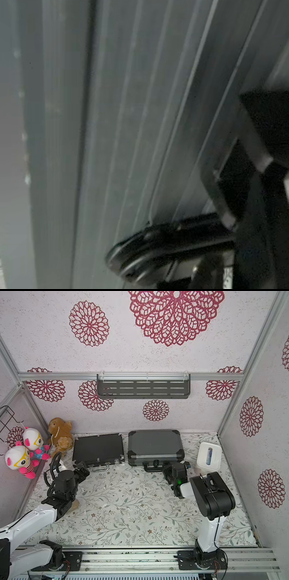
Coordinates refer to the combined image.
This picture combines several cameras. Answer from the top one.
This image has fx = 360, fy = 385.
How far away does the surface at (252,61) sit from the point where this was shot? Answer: 8.3cm
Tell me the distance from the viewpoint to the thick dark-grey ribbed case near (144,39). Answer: 7.4cm
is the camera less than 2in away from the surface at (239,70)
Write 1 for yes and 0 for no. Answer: 0
